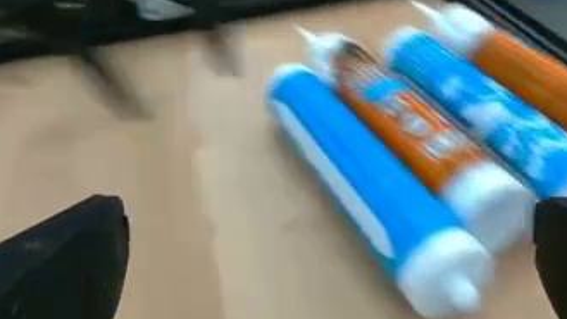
The surface at (x=216, y=200) and the surface at (x=495, y=85) sit about 21.2 cm from each other.
From the viewpoint of this photo, the surface at (x=540, y=312) is 30.2 cm away.
The camera is separated from the surface at (x=495, y=85) by 39.5 cm.
When the surface at (x=235, y=135) and the surface at (x=397, y=202) are compared by camera distance, the farther is the surface at (x=235, y=135).
The surface at (x=235, y=135) and the surface at (x=50, y=166) are 14.3 cm apart.
Seen from the camera, the surface at (x=295, y=2) lies at a depth of 60.4 cm.
The surface at (x=50, y=166) appears at a camera distance of 42.7 cm.
